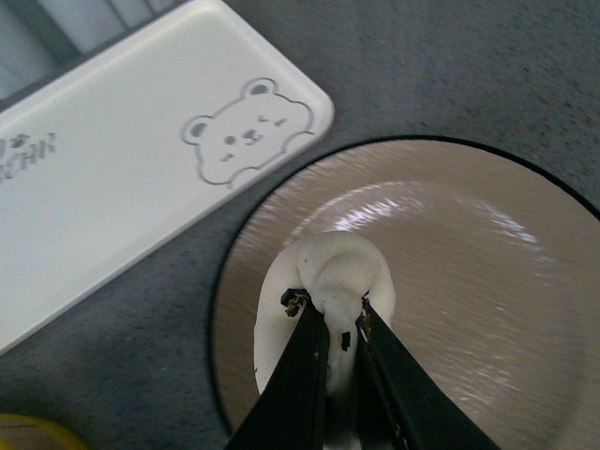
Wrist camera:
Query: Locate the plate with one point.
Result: <469, 282>
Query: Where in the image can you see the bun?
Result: <328, 267>
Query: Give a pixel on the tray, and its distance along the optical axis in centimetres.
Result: <142, 179>, 33.5 cm
